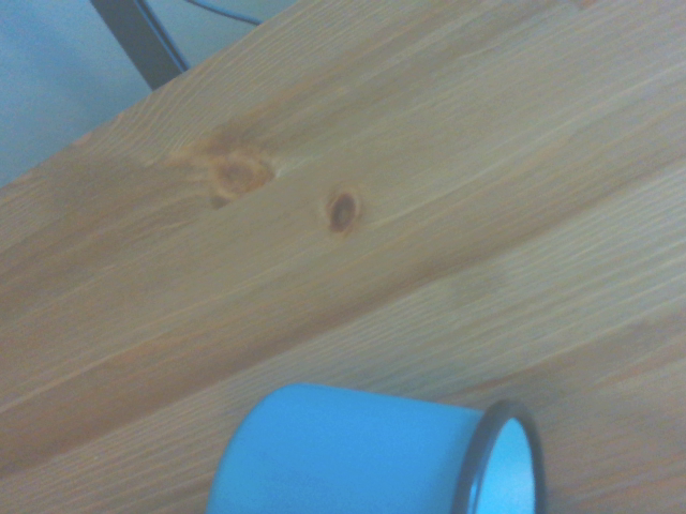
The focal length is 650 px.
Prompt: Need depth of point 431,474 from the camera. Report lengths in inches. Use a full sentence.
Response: The distance between the lens and point 431,474 is 6.4 inches.

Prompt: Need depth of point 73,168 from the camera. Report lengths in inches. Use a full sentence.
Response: The distance between the lens and point 73,168 is 14.0 inches.

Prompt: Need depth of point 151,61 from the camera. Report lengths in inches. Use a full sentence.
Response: The distance between the lens and point 151,61 is 15.4 inches.

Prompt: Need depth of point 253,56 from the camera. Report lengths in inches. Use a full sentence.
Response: The distance between the lens and point 253,56 is 12.8 inches.

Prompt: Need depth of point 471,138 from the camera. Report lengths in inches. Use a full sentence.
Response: The distance between the lens and point 471,138 is 10.5 inches.

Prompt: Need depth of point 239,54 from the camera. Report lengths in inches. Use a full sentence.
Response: The distance between the lens and point 239,54 is 13.0 inches.

